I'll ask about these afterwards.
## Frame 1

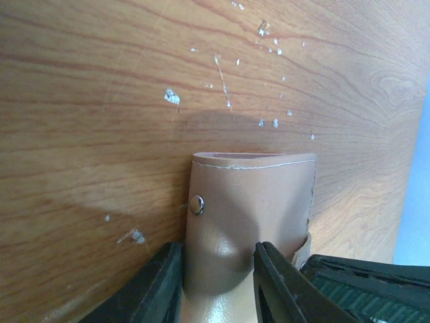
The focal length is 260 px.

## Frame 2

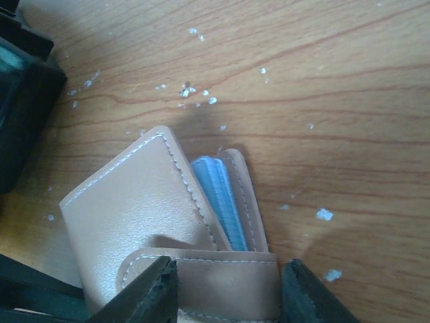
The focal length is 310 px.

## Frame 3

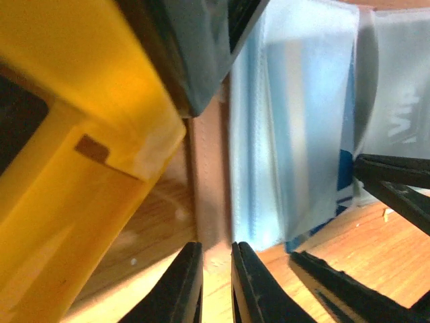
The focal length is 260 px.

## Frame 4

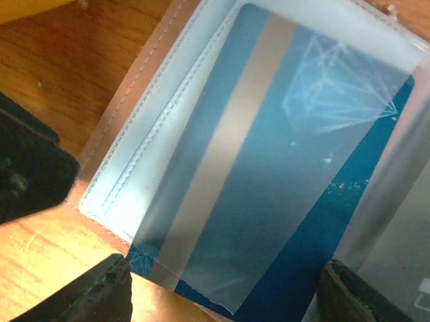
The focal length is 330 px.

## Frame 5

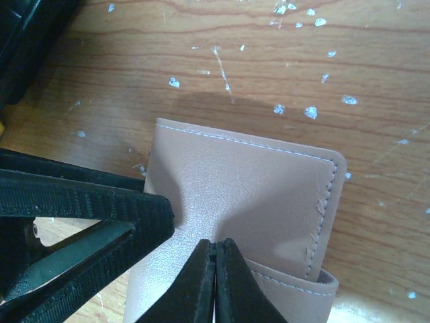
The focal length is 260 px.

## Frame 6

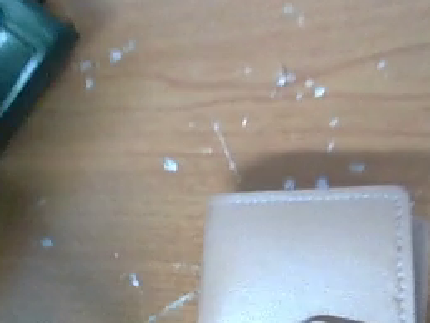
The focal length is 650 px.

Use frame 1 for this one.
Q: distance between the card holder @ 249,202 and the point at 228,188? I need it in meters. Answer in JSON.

{"value_m": 0.011}

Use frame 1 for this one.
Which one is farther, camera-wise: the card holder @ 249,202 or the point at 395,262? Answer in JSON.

{"value": "point at 395,262"}

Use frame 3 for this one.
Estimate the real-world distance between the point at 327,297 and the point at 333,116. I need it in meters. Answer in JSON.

{"value_m": 0.075}

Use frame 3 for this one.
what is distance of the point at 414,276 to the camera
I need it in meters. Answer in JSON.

{"value_m": 0.213}

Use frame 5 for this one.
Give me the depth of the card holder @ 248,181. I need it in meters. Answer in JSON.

{"value_m": 0.093}

